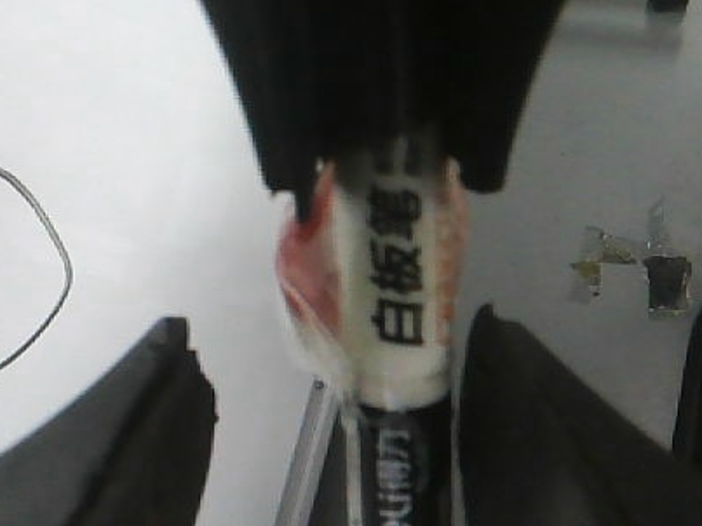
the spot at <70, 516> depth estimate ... 0.08 m
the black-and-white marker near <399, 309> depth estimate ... 0.12 m
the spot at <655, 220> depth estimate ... 1.24 m
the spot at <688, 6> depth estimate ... 1.33 m
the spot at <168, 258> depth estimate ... 0.37 m
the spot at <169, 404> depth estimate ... 0.11 m
